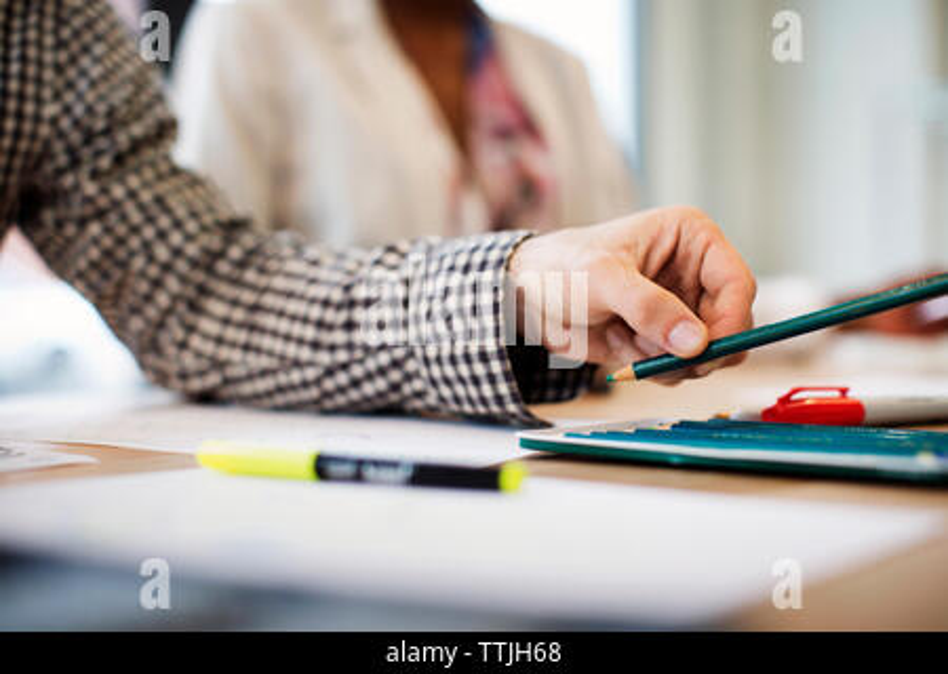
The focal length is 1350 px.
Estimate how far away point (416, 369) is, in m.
0.754
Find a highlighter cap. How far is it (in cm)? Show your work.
Location: (258, 460)
Edges: (199, 453), (314, 468)
Size in pixels = √((314 − 199)² + (468 − 453)²) = 116 px
True size ≈ 4.7 cm
Distance = focal length × true size ÷ size in pixels = 1350 × 4.7 ÷ 116 = 54.7 cm
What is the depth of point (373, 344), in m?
0.767
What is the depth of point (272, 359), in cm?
80.5
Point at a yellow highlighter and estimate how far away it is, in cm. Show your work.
Location: (354, 470)
Edges: (199, 458), (523, 479)
Size in pixels = √((523 − 199)² + (479 − 458)²) = 325 px
True size ≈ 12.9 cm
Distance = focal length × true size ÷ size in pixels = 1350 × 12.9 ÷ 325 = 53.6 cm
